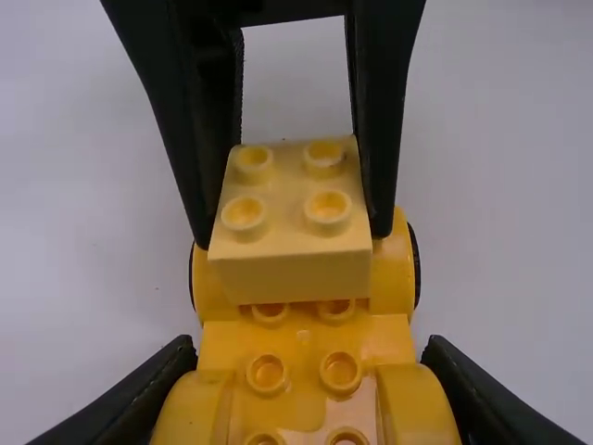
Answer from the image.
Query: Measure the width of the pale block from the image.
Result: Roughly 0.034 m.
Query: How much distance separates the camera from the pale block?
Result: Roughly 0.077 m.
